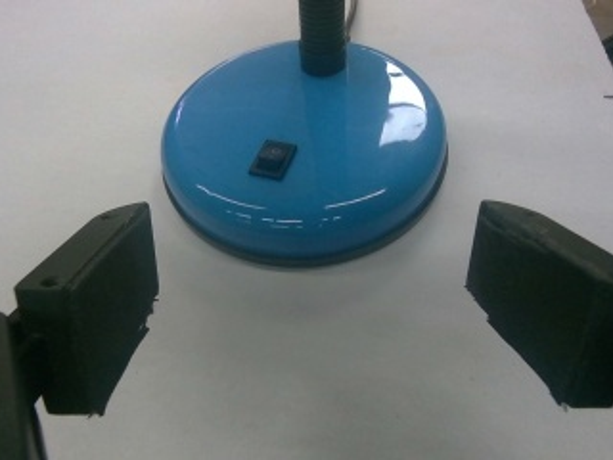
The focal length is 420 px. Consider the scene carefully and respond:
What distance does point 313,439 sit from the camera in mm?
136

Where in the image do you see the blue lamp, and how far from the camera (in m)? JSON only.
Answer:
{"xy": [305, 161], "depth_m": 0.180}

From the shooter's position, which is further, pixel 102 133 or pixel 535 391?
pixel 102 133

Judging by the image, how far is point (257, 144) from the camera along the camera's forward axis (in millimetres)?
187

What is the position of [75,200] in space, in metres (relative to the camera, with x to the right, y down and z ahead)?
(-0.115, -0.015, 0.200)

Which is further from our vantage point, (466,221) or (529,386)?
(466,221)

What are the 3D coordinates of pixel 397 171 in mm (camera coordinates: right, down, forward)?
(38, -24, 177)

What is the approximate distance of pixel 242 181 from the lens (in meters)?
0.175

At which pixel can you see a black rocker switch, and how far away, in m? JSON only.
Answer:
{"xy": [274, 158], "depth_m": 0.176}

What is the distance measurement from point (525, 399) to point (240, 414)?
9.6 cm

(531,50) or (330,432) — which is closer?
(330,432)

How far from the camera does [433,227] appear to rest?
0.184 meters

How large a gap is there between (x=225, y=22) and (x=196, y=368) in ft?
0.798

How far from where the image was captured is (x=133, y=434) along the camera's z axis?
138mm

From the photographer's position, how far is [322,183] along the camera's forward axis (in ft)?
0.567

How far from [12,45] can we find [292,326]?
29.8 cm

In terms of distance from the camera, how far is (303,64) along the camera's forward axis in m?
0.214

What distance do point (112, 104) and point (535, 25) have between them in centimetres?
26.8

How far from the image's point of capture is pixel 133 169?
0.210m
